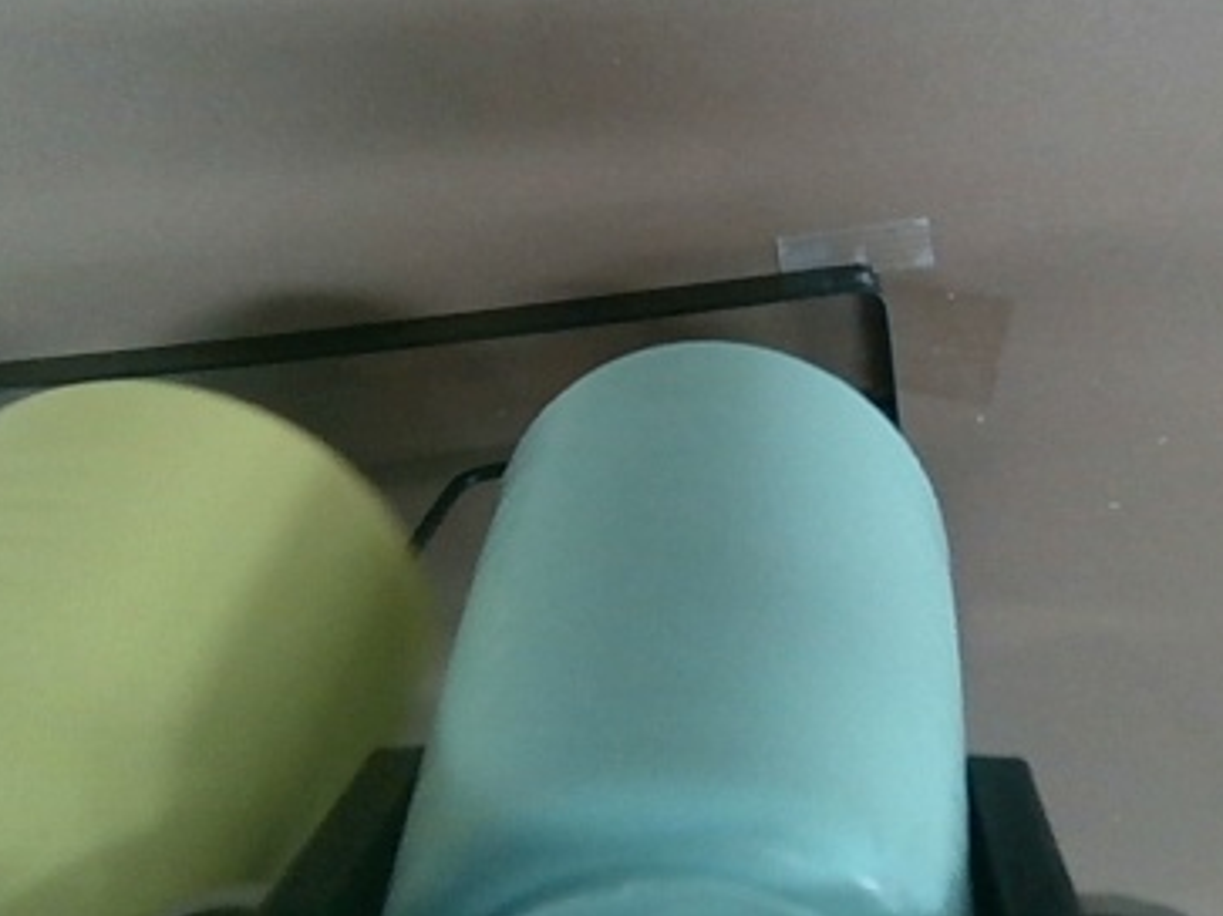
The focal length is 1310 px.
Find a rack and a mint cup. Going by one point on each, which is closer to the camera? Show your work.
Rack: at (382, 351), depth ≈ 26.2 cm
Mint cup: at (685, 671), depth ≈ 13.4 cm
Compare the depths: 13.4 < 26.2
Closer to the camera: mint cup
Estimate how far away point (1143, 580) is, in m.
0.29
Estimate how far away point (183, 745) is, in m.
0.14
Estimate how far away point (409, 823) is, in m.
0.13
